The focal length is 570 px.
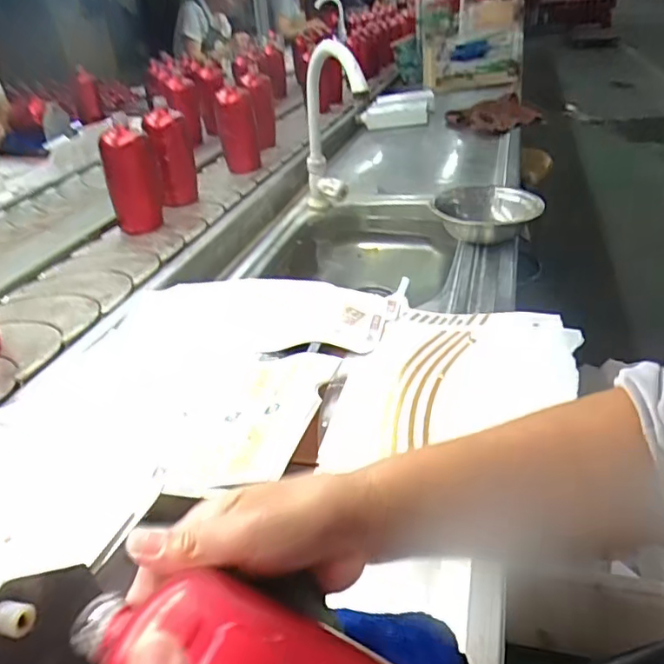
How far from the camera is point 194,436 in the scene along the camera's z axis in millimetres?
545

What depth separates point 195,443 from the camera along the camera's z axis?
53.2 cm

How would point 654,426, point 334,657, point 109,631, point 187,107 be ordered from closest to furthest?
1. point 334,657
2. point 109,631
3. point 654,426
4. point 187,107

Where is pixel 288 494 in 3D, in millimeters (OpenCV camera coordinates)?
(-22, 80, 277)

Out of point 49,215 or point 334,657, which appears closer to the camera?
point 334,657

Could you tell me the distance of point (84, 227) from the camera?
1032 millimetres

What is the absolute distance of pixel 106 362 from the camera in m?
0.66

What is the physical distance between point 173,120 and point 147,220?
213mm

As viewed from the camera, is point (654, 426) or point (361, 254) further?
point (361, 254)

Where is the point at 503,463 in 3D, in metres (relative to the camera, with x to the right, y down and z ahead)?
(0.092, 0.071, 0.303)

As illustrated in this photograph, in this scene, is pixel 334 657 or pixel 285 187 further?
pixel 285 187

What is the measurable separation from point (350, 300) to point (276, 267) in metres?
0.29

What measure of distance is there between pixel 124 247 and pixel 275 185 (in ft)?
1.13

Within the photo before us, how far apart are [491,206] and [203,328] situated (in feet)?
1.66

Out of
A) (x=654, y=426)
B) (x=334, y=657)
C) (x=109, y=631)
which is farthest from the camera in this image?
(x=654, y=426)

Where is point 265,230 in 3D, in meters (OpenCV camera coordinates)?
(-0.137, -0.209, 1.168)

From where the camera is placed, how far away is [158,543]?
0.867 ft

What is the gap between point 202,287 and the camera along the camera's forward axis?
79.4cm

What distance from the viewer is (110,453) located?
521mm

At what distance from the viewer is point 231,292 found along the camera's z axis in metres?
0.77

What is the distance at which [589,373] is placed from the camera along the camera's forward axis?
1.07m

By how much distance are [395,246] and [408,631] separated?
781 mm

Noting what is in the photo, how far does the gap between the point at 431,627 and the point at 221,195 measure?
98.7cm
